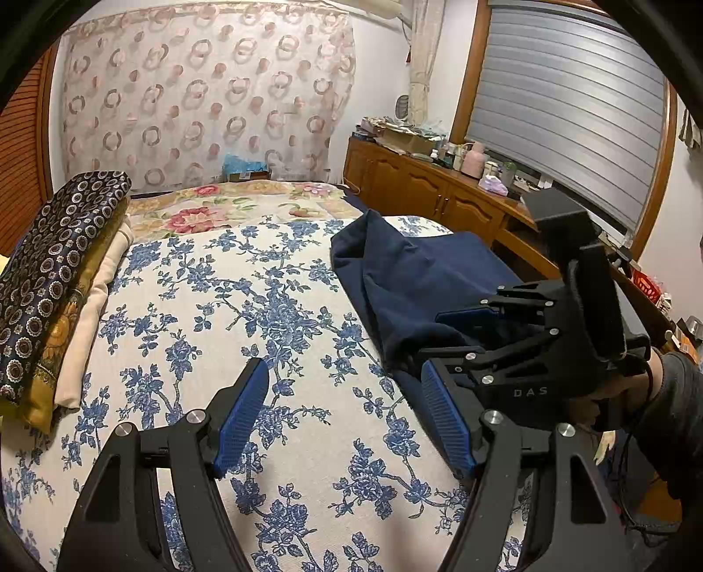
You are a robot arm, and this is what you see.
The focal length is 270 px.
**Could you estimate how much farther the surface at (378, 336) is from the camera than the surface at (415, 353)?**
1.5 inches behind.

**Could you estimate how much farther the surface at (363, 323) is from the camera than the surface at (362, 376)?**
1.8 inches behind.

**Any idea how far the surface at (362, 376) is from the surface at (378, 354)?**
Around 1.1 inches, point to point.

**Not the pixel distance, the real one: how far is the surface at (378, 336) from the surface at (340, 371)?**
2.1 inches or so.

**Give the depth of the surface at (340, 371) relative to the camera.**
7.8 inches or so.

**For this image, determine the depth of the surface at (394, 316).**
It's roughly 8.9 inches from the lens.

